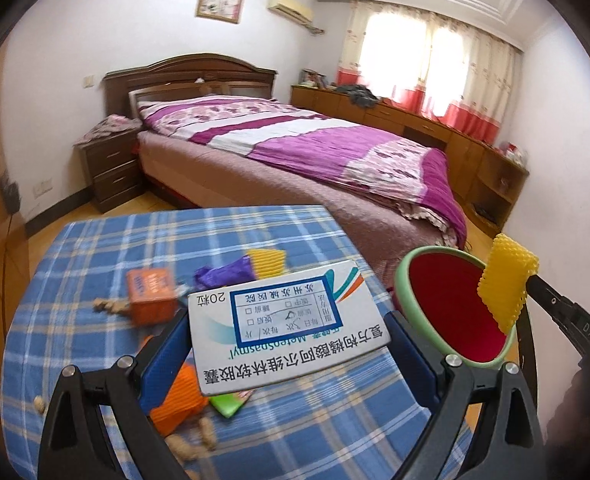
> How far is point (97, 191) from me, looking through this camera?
114.0 centimetres
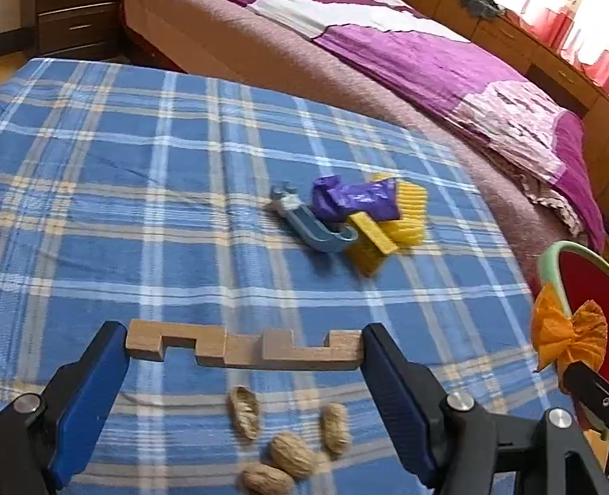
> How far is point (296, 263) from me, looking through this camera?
26.1 centimetres
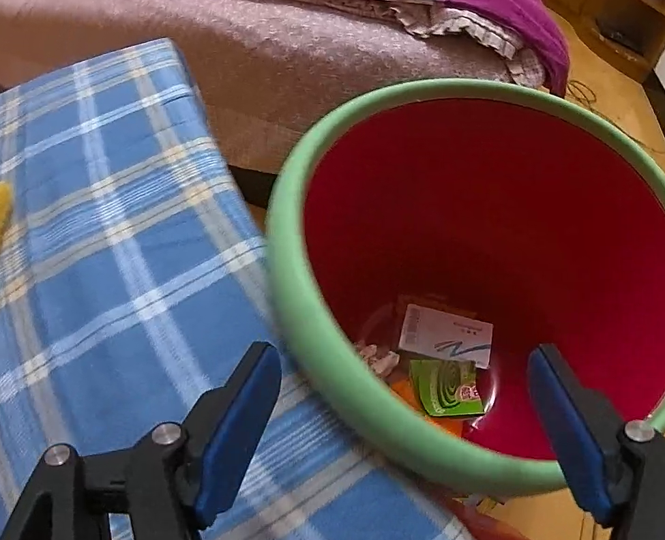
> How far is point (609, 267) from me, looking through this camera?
25.5 centimetres
